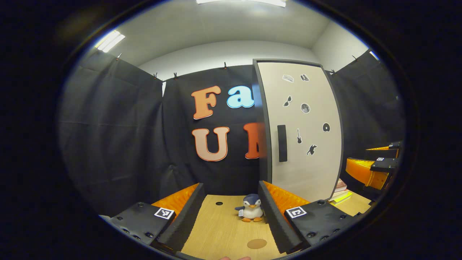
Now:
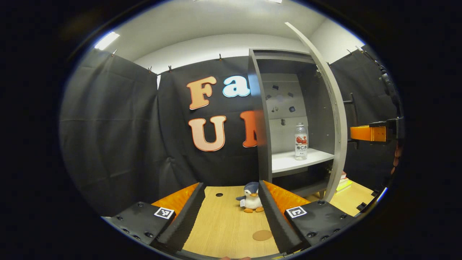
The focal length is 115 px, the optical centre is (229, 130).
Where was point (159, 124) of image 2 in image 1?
[163, 131]
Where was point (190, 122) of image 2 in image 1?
[193, 132]
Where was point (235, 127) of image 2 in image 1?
[238, 138]
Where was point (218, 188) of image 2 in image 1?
[218, 197]
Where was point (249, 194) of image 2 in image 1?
[247, 205]
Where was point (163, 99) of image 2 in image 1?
[168, 107]
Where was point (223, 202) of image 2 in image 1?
[223, 210]
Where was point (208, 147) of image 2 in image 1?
[210, 157]
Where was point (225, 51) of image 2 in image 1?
[230, 59]
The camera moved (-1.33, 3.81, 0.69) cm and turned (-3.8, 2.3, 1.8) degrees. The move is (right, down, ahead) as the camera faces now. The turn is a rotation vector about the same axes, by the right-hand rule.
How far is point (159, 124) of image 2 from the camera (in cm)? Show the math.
Match in image 1: (163, 131)
Lens distortion: too large to triangulate
Depth by eye: about 95.1 cm
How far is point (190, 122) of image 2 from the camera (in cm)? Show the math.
Match in image 1: (193, 132)
Lens distortion: small
With the camera's turn undone = (193, 132) rotated by (3.8, -2.3, -1.8) degrees = (188, 126)
Shift in y = 126 - 122 = 4 px, too small to triangulate
Depth by eye: about 98.6 cm
